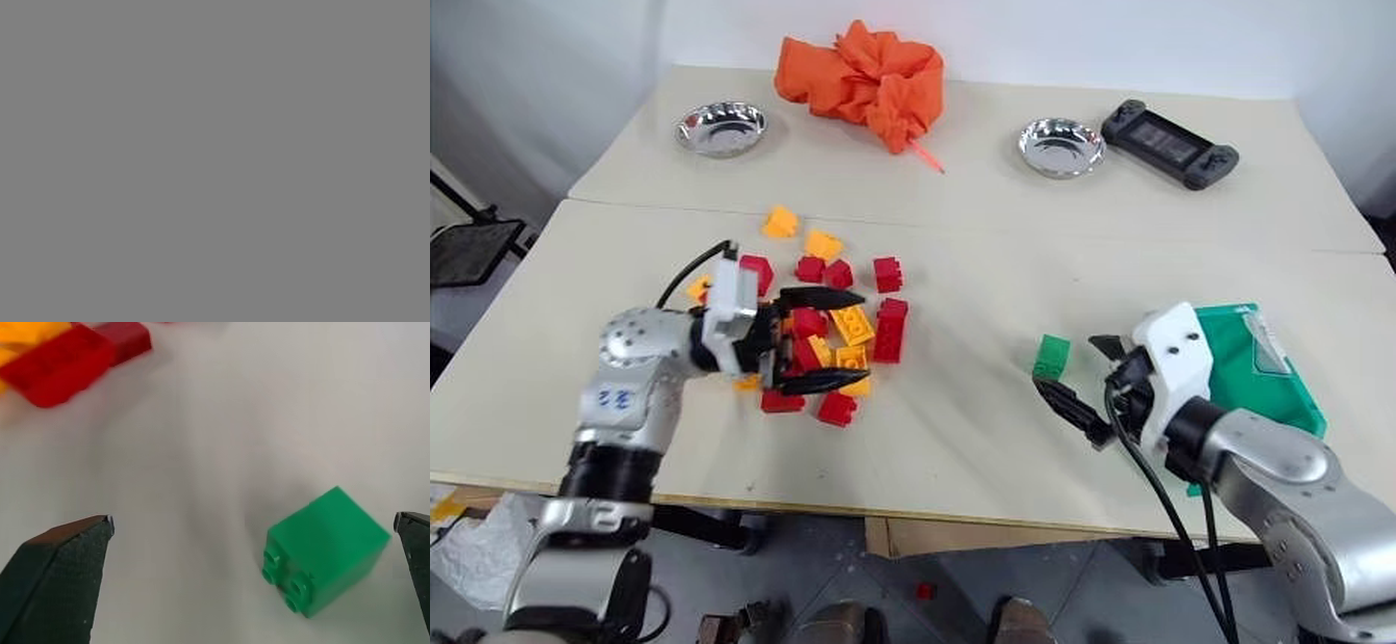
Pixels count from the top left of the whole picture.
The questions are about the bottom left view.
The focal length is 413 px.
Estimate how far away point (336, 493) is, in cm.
15.8
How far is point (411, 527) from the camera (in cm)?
9.8
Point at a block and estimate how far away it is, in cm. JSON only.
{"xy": [325, 550], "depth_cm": 14.4}
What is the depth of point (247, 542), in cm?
18.2
